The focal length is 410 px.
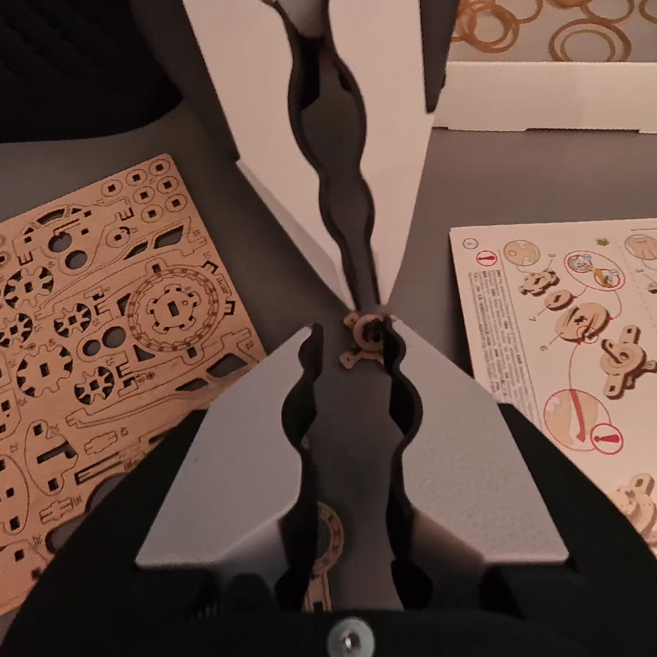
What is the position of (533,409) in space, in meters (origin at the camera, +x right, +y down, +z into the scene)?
(0.073, 0.029, 0.136)

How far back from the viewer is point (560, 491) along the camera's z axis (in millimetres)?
69

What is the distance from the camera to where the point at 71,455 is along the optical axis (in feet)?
0.539

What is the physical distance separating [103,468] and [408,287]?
0.143 meters

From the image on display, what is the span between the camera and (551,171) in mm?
193

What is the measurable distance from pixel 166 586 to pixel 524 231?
0.185 meters

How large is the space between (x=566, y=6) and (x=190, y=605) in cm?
31.5

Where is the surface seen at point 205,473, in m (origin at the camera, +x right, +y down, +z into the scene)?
(-0.023, 0.029, 0.078)

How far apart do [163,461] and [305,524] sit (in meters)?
0.031

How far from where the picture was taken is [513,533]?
6.2 cm

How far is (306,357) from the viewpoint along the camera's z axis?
0.119 meters

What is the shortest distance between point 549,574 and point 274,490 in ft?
0.155

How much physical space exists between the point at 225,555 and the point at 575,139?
9.09 inches

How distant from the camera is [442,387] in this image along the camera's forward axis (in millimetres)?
97

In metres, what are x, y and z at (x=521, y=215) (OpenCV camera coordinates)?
(0.090, -0.051, 0.185)

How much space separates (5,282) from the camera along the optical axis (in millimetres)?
199

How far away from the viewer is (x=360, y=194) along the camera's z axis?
20.0cm

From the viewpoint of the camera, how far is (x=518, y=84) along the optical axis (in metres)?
0.181
